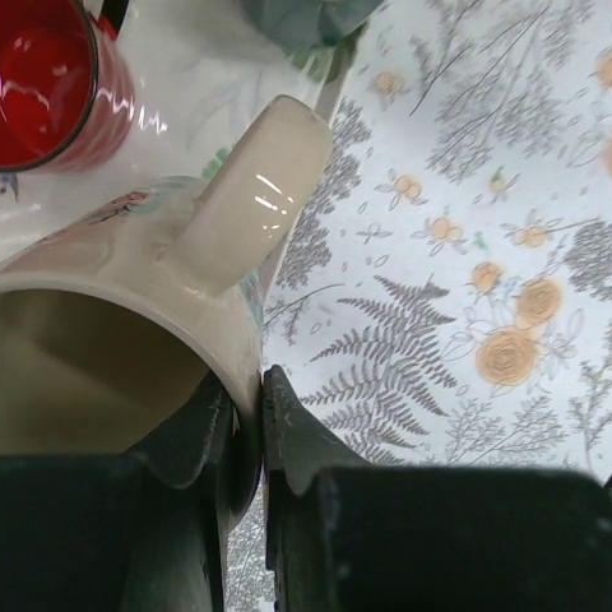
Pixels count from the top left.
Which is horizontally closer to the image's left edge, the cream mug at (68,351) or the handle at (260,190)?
the cream mug
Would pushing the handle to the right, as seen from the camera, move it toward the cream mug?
no
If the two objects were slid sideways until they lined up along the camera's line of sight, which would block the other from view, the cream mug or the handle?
the handle
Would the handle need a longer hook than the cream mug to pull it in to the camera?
no
